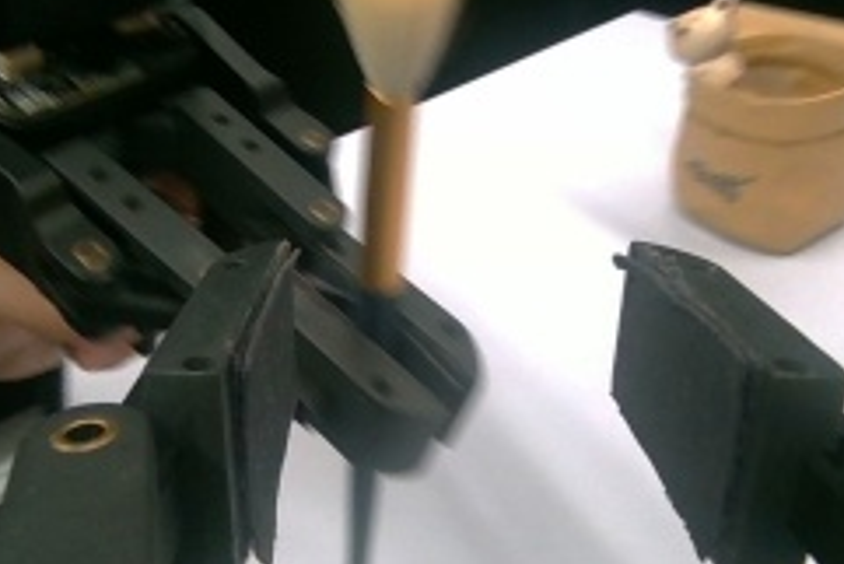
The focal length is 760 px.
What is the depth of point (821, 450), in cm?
7.3
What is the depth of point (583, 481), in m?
0.268
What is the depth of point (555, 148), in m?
0.463
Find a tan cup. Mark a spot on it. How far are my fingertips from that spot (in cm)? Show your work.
Where the fingertips would meet: at (450, 317), depth ≈ 11.2 cm
Tan cup: at (772, 141), depth ≈ 31.3 cm
Ahead = object depth - fingertip depth = 31.3 - 11.2 = 20.1 cm
Right of the fingertips ≈ 14.9 cm
Down from the fingertips ≈ -6.1 cm
Straight-line distance = √(ahead² + right² + down²) = √(20.1² + 14.9² + (-6.1)²) = 25.8 cm
